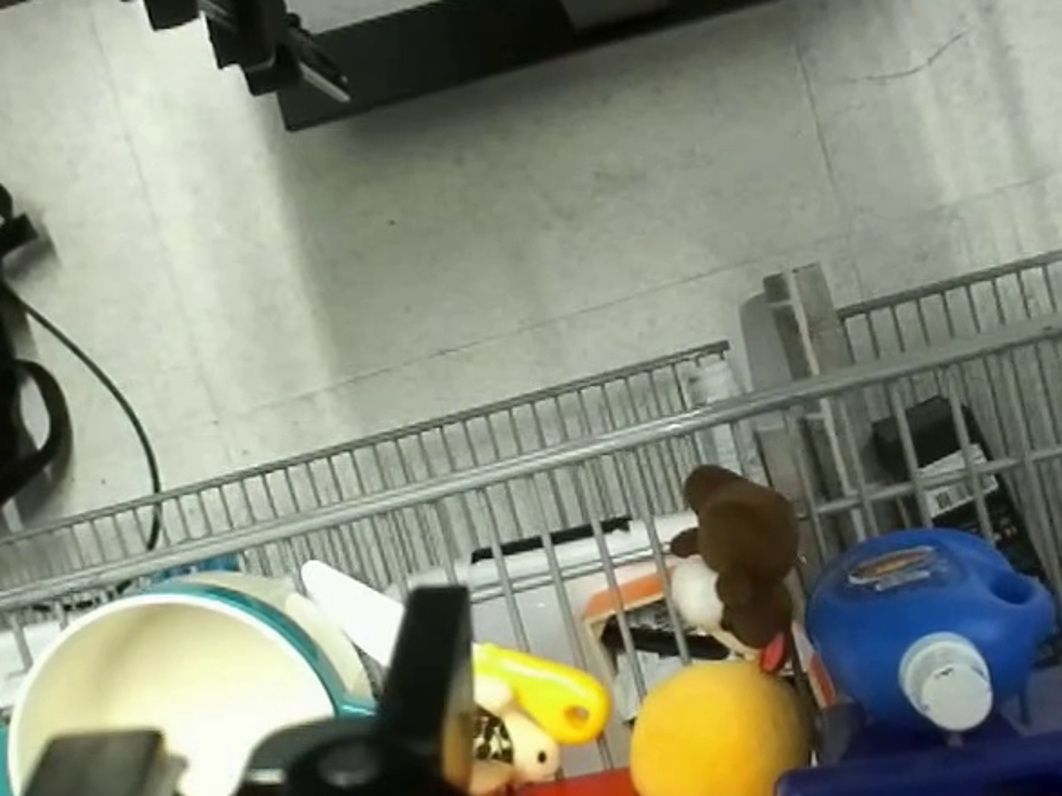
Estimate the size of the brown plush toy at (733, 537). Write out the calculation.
Physical size ≈ 6.1 cm
Edges: (727, 644), (737, 476)
Size in the image = √((737 - 727)² + (644 - 476)²) = 168 px
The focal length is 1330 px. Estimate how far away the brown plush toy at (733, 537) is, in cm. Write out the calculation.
Distance = focal length · physical size / size in the image = 1330 · 6.1 / 168 = 48.3 cm
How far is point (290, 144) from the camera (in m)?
1.217
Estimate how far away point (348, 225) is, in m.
1.220
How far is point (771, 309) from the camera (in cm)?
102.1
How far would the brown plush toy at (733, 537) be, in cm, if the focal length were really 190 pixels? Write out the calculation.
Distance = focal length · physical size / size in the image = 190 · 6.1 / 168 = 6.9 cm
